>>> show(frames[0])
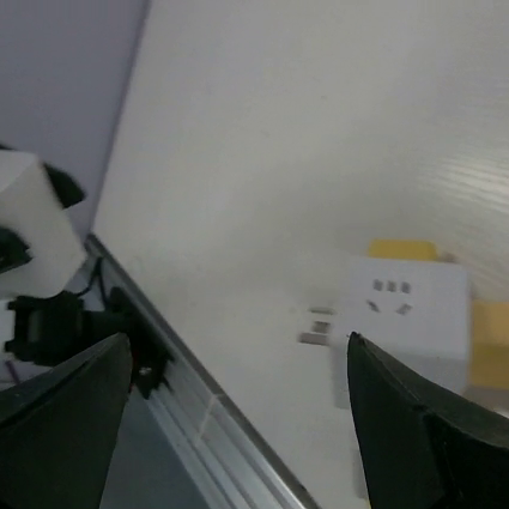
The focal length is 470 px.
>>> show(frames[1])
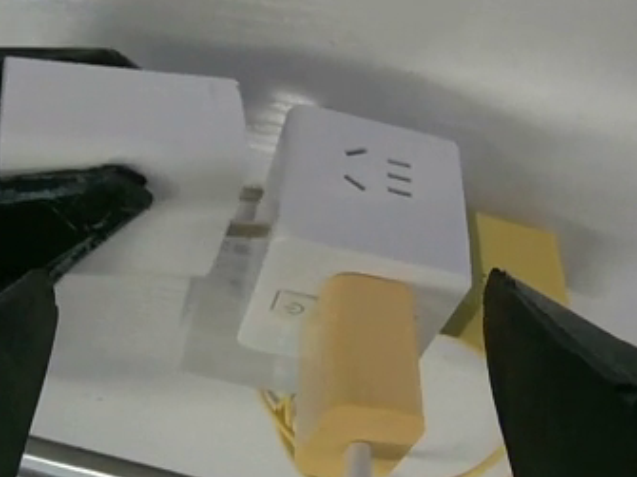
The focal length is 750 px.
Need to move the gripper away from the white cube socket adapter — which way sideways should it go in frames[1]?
right
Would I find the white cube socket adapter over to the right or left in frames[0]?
left
